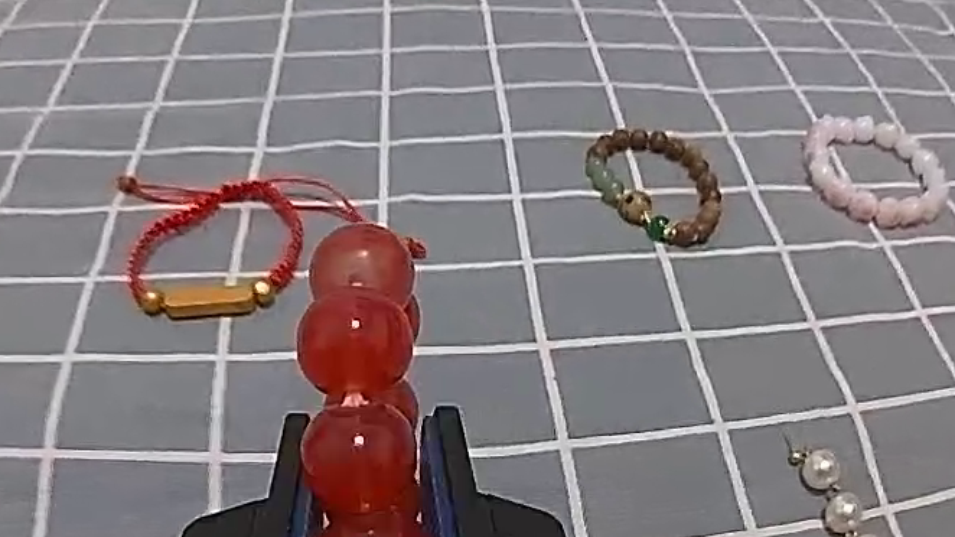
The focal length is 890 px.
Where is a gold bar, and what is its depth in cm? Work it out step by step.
Position in the image: (209, 298)
Edges: (164, 305), (255, 296)
Span in pixels = sqrt((255 - 164)**2 + (305 - 296)**2) = 91 px
Physical span ~ 3.0 cm
Depth = focal length * physical span / span in pixels = 890 * 3.0 / 91 = 29.3 cm
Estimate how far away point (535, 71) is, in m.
0.397
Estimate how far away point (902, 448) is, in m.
0.242
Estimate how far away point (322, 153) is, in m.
0.353
